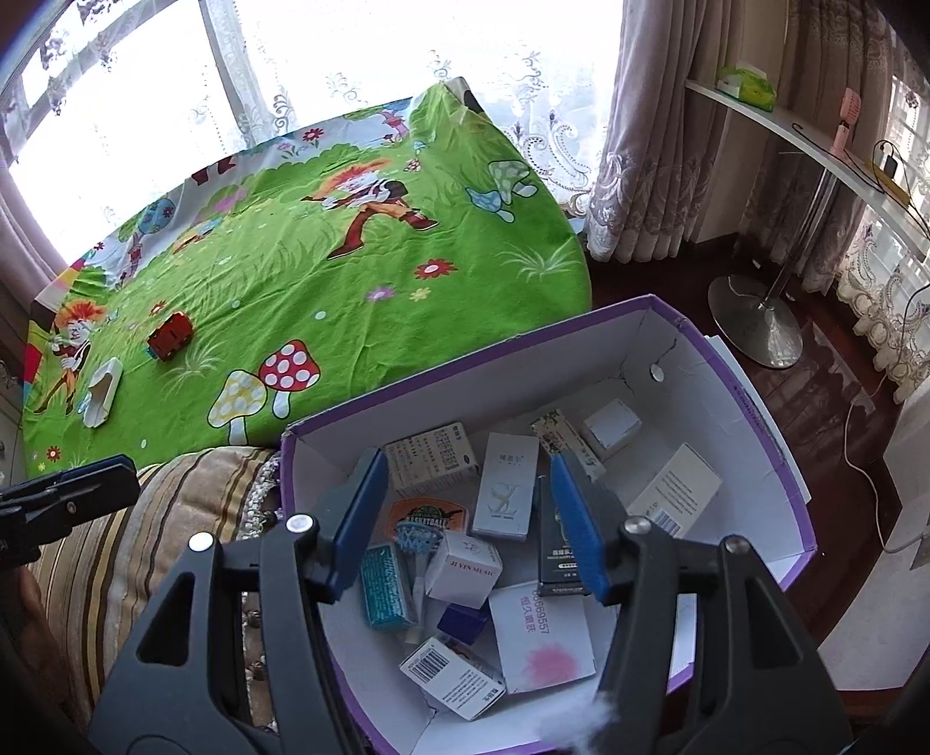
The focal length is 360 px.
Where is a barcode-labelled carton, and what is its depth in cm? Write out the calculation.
Location: (434, 460)
Opposite edges: (422, 433), (439, 489)
Size in the image = sqrt((439 - 422)^2 + (489 - 433)^2) = 59 px
Real size ≈ 4.8 cm
Depth = focal length * real size / size in the image = 360 * 4.8 / 59 = 29.3 cm
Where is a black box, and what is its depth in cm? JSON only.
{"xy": [557, 559], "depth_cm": 19.6}
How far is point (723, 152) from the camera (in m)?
0.772
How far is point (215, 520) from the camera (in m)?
0.153
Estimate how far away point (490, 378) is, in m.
0.261
